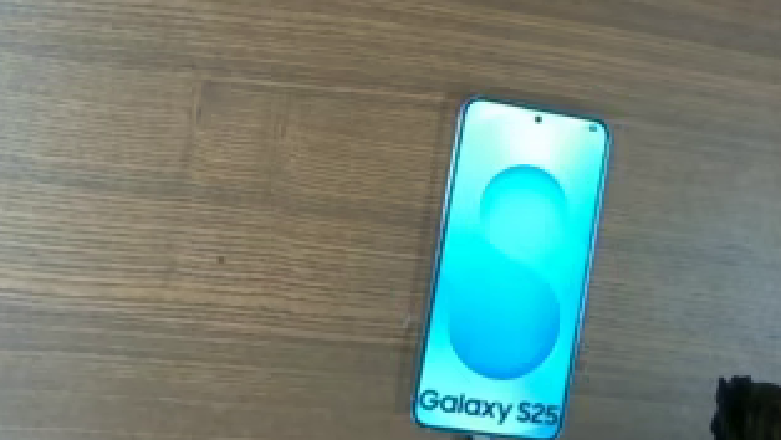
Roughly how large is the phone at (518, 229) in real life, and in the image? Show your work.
Physical size ≈ 14.4 cm
Opposite edges: (484, 432), (539, 109)
Size in the image = √((539 - 484)² + (432 - 109)²) = 328 px
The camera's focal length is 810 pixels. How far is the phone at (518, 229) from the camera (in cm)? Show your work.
Depth = focal length · physical size / size in the image = 810 · 14.4 / 328 = 35.6 cm
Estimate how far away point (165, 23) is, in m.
0.339
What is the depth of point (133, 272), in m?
0.336
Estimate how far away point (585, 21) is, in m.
0.371
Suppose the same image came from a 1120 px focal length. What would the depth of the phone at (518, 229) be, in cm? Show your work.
Depth = focal length · physical size / size in the image = 1120 · 14.4 / 328 = 49.2 cm
